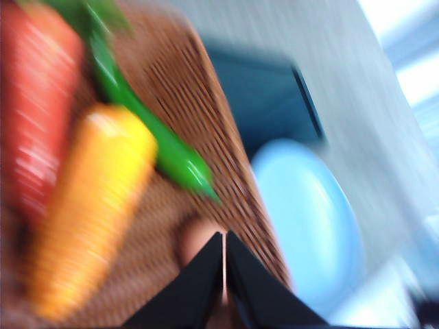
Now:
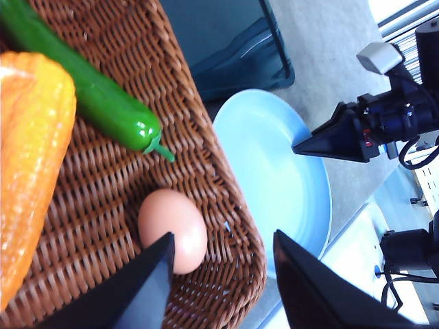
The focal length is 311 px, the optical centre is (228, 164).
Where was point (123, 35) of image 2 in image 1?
[187, 99]
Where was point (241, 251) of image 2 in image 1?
hidden
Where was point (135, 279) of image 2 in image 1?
on the gripper
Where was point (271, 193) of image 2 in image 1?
[302, 243]
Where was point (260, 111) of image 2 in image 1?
[293, 166]
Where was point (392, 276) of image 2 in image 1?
out of view
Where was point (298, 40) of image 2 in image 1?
[330, 107]
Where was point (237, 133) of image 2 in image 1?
[272, 184]
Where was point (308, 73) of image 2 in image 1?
[339, 136]
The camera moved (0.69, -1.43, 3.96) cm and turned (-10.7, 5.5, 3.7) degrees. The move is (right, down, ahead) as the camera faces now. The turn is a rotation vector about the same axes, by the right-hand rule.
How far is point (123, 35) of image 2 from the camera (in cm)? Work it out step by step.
In image 1: (187, 99)
Lens distortion: small
With the camera's turn undone = (187, 99) rotated by (10.7, -5.5, -3.7) degrees = (146, 37)
Shift in x = 146 − 123 = 23 px
Pixels from centre = 146 − 228 = -82 px
Depth = (focal length × move right − pixels from centre × move ahead) ÷ shift = (311 × 0.69 − (-82) × 3.96) ÷ 23 = (214.59 − (-324.72)) ÷ 23 = 539.31 ÷ 23 = 23.4 cm
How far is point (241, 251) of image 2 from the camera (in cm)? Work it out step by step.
In image 1: hidden, so can't triangulate
Depth by eye ≈ 23.7 cm
